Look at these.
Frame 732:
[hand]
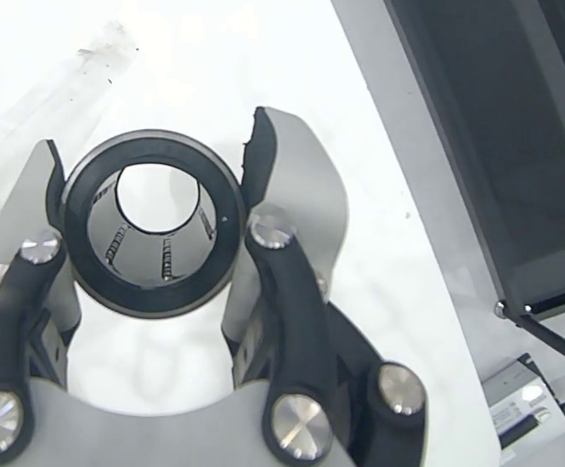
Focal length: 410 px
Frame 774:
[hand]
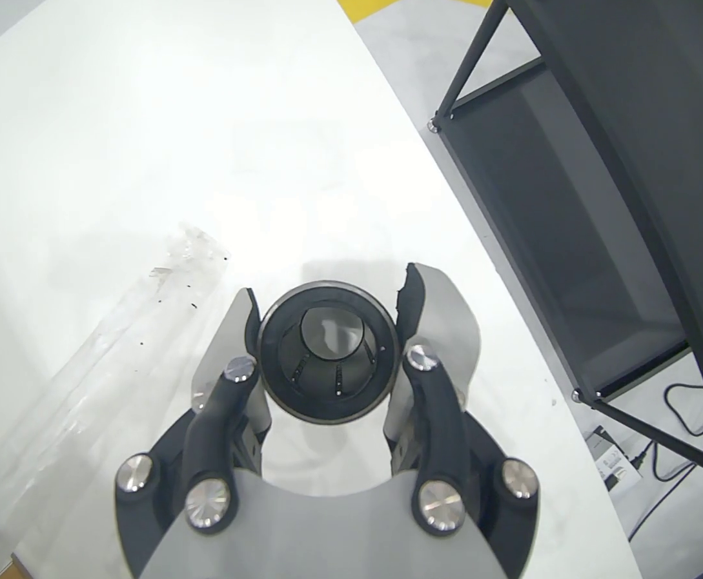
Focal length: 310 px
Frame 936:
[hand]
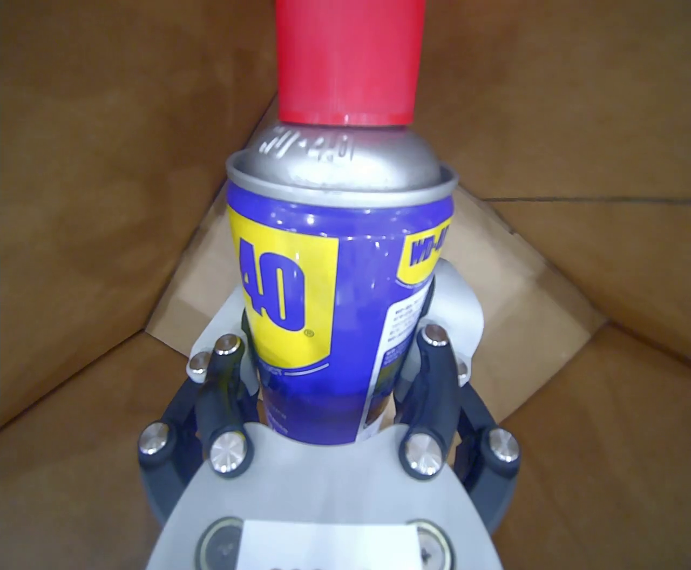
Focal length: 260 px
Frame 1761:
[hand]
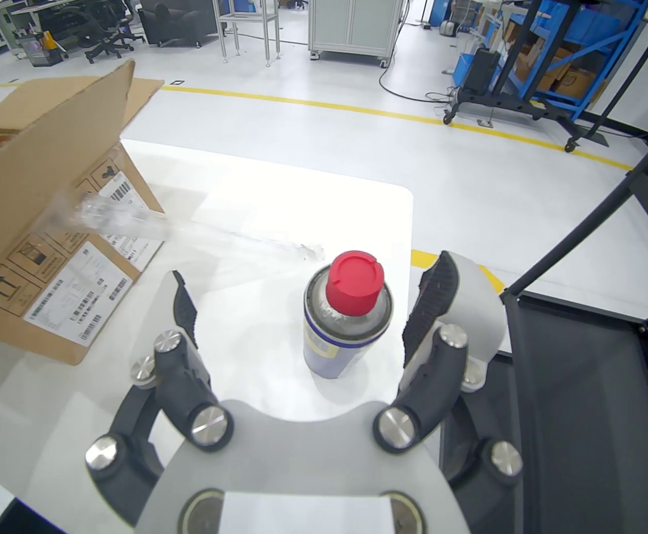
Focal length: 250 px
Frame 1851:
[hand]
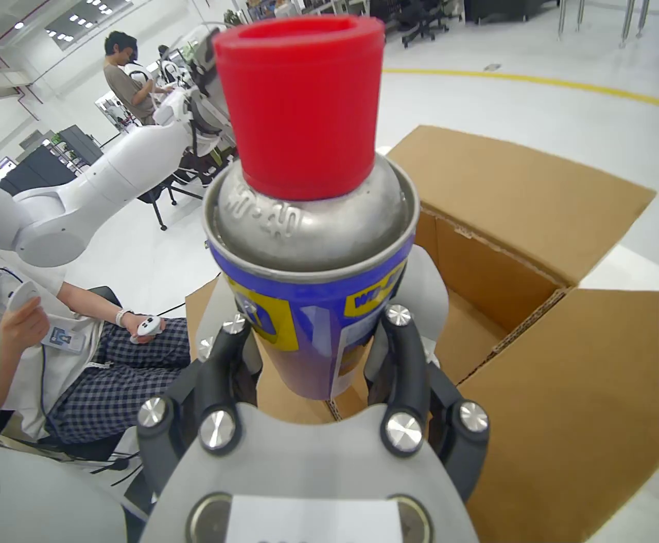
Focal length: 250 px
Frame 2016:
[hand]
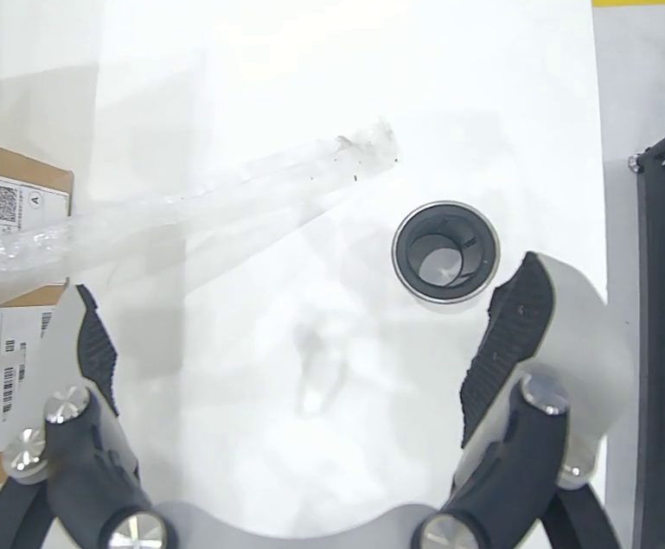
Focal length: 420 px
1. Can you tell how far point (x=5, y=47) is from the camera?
35.1 centimetres.
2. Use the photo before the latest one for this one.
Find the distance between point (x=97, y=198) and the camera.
37.9 centimetres.
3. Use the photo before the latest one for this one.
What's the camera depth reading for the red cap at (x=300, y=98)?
4.5 centimetres.
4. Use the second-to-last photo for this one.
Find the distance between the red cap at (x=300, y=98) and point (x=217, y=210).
4.2 centimetres.
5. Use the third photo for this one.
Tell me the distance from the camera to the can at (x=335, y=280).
5.9 centimetres.
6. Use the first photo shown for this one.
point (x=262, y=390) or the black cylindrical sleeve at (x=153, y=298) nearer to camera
Point (x=262, y=390).
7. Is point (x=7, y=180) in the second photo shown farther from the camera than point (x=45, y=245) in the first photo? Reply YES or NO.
YES.
